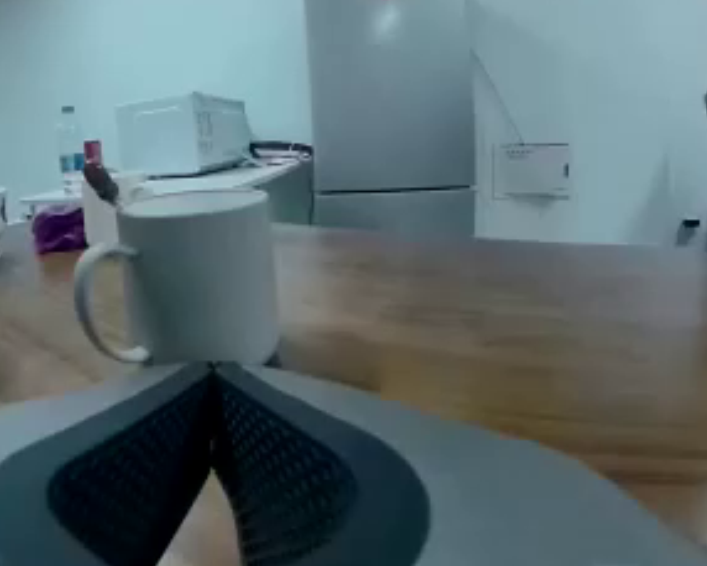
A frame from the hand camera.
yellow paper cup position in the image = Not in view.
Euclidean distance the spot at pixel 50,75 to the spot at pixel 40,221 (cm) = 209.6
the spot at pixel 211,161 distance to camera (cm) = 103.8
